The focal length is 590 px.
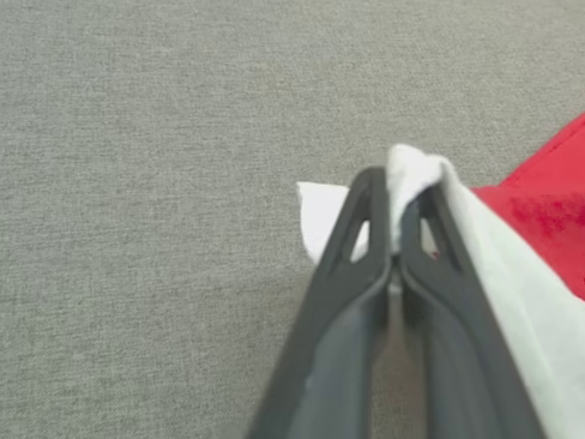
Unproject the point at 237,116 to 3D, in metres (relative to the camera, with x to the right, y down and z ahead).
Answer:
(-0.028, -0.053, 0.303)

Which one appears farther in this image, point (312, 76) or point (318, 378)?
point (312, 76)

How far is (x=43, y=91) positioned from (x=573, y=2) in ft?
1.352

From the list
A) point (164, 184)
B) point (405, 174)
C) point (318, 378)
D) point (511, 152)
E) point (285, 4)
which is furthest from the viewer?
point (285, 4)

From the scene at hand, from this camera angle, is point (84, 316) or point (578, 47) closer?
point (84, 316)

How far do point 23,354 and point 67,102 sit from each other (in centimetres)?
12.7

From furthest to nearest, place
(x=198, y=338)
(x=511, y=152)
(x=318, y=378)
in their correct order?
(x=511, y=152) > (x=198, y=338) > (x=318, y=378)

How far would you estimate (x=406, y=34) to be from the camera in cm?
37.3

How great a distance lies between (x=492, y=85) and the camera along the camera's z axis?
346mm

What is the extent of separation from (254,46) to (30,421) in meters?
0.221

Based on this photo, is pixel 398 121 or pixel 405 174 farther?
pixel 398 121

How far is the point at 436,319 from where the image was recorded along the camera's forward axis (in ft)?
0.246

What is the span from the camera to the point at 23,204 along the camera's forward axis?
26.0cm

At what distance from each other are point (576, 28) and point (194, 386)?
38.1cm

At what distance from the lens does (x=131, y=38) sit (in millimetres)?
332

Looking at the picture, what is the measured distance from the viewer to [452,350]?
71 millimetres

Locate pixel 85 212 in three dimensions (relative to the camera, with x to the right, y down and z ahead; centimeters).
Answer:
(-8.6, -0.4, 26.1)

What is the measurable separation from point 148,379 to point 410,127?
180mm

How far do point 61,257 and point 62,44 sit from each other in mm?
136

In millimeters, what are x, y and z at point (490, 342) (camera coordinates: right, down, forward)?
(24, 15, 70)

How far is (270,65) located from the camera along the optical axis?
0.333m

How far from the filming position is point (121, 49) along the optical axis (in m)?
0.326

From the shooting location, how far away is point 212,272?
0.825 feet
